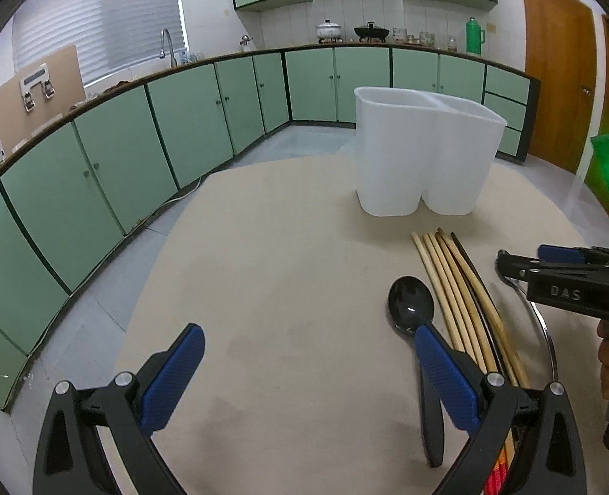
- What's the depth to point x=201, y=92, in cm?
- That's 125.6 centimeters.
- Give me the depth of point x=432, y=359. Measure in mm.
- About 87 millimeters from the camera.
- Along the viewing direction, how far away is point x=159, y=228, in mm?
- I'd say 1233 millimeters.
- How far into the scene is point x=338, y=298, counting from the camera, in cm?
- Point x=338, y=298 sits about 18.9 centimeters away.
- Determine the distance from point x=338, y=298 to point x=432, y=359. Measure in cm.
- Just about 10.5 centimeters.
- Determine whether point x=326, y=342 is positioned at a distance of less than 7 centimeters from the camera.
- no
